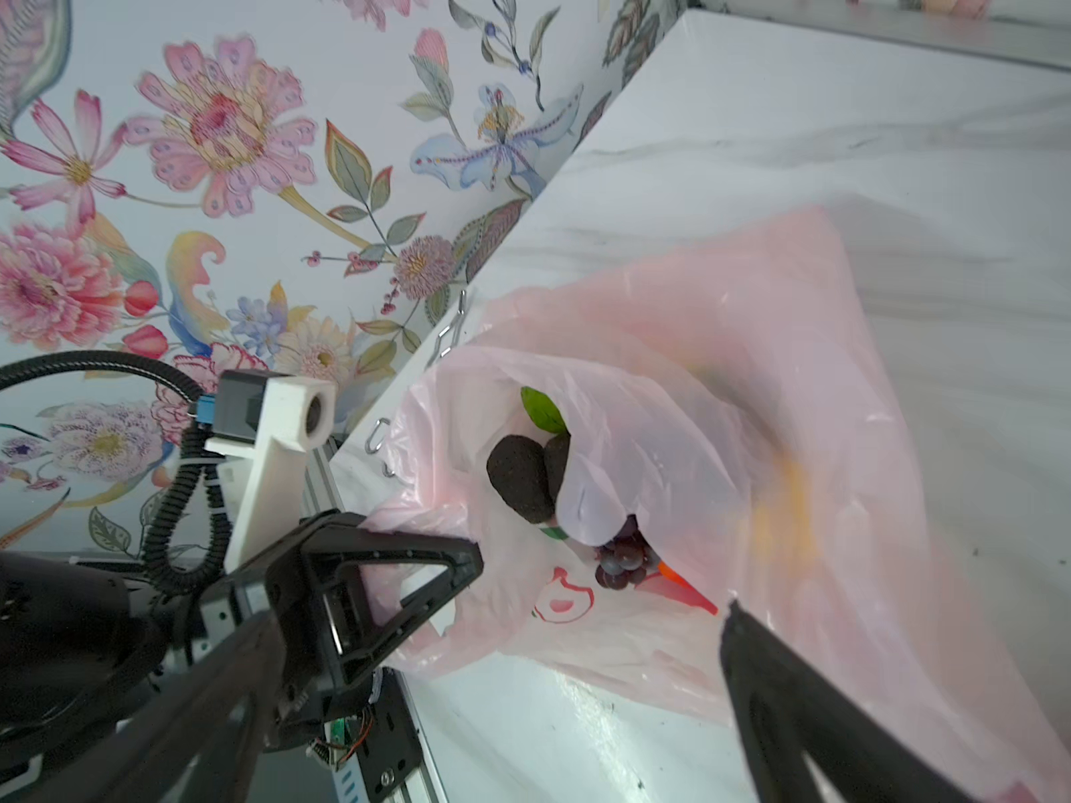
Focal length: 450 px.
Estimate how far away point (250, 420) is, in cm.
21.2
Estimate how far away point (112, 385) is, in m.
0.50
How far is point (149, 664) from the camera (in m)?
0.19
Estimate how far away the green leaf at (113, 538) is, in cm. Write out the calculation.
True span ≈ 6.7 cm
Endpoints: (87, 519), (128, 549)
Span in pixels = √((128 - 87)² + (549 - 519)²) = 51 px
Distance = focal length × true span / span in pixels = 450 × 6.7 / 51 = 59.1 cm
